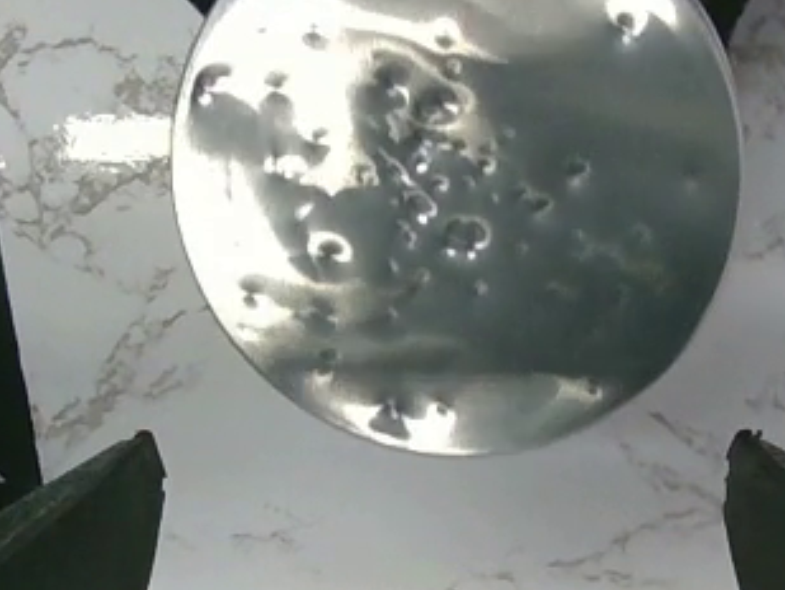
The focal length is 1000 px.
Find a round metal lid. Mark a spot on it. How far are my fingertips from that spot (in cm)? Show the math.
Where the fingertips would meet: at (439, 480), depth ≈ 14.9 cm
Round metal lid: at (461, 128), depth ≈ 14.0 cm
Ahead = object depth - fingertip depth = 14.0 - 14.9 = -0.9 cm
Right of the fingertips ≈ 0.3 cm
Down from the fingertips ≈ -5.1 cm
Straight-line distance = sqrt(ahead^2 + right^2 + down^2) = sqrt((-0.9)^2 + 0.3^2 + (-5.1)^2) = 5.2 cm
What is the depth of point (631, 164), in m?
0.14
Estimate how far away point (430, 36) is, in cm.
13.7
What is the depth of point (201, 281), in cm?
15.2
